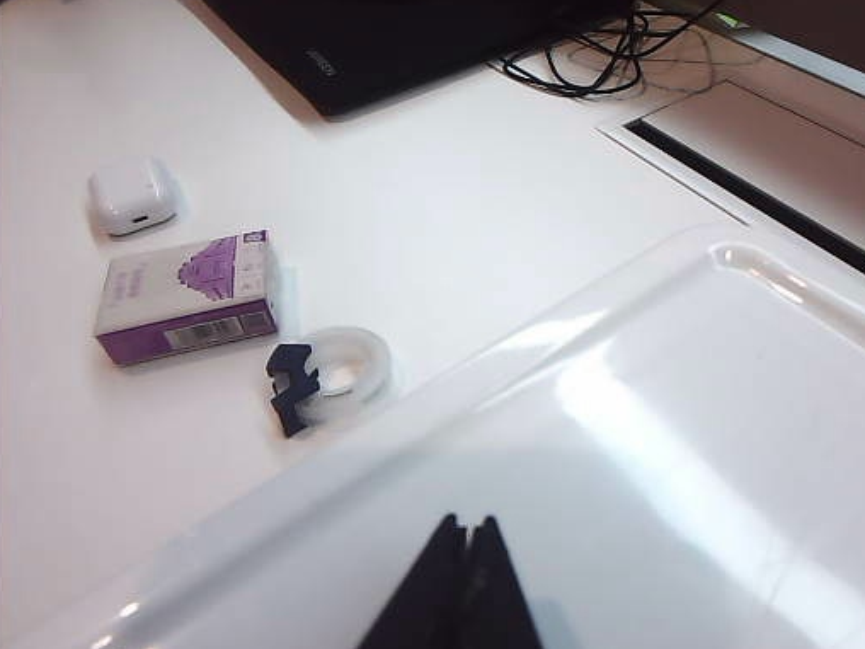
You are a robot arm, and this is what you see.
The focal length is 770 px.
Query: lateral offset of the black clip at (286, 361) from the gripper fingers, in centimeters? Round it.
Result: left: 11 centimeters
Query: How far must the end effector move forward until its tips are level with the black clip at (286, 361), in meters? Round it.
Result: about 0.19 meters
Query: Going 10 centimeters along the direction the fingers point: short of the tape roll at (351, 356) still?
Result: yes
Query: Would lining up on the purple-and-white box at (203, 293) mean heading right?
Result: no
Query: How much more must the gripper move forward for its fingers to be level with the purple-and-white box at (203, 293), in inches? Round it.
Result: about 9 inches
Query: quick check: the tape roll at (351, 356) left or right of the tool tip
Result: left
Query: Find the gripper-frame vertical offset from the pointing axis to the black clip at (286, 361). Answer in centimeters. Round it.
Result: down: 13 centimeters
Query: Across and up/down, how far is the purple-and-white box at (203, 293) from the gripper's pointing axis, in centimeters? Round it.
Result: left: 15 centimeters, then down: 12 centimeters
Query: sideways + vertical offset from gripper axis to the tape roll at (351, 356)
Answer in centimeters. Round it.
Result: left: 8 centimeters, then down: 14 centimeters
